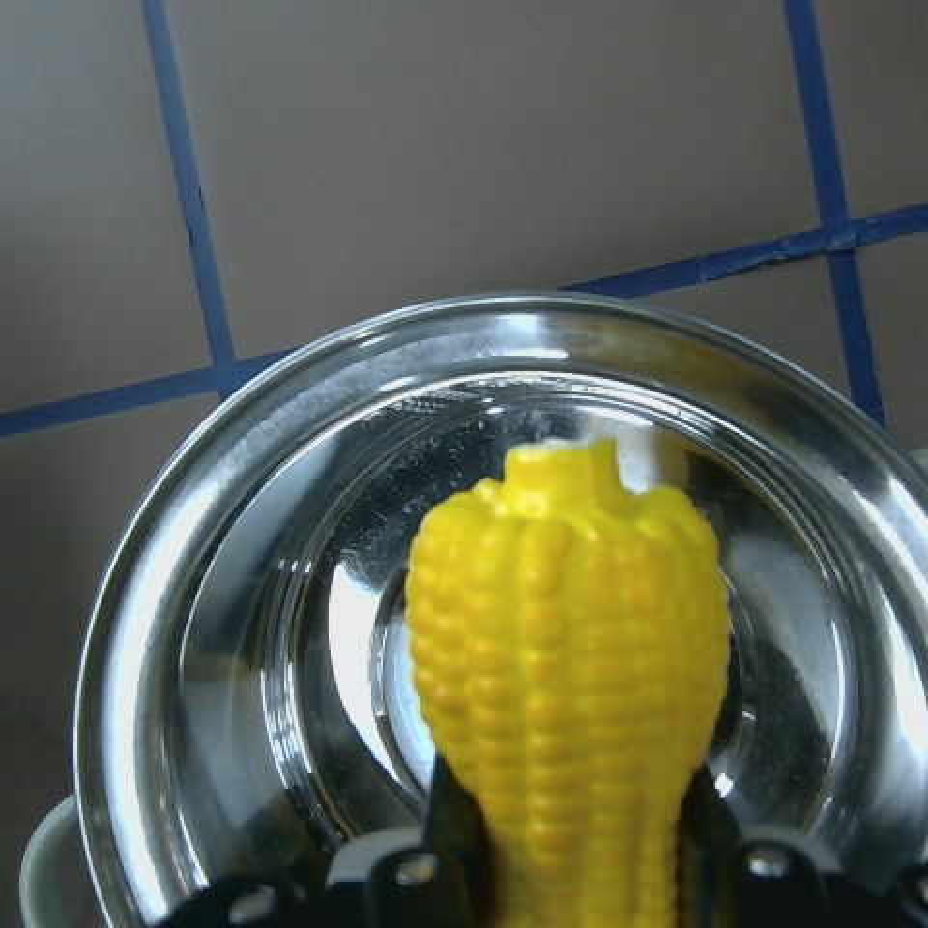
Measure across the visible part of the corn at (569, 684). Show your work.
Actual size ≈ 4.8 cm
Edges: (416, 684), (725, 684)
Apparent size = 725 - 416 = 309 px
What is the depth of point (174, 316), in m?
0.37
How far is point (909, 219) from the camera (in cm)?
32.1
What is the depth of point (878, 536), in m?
0.21
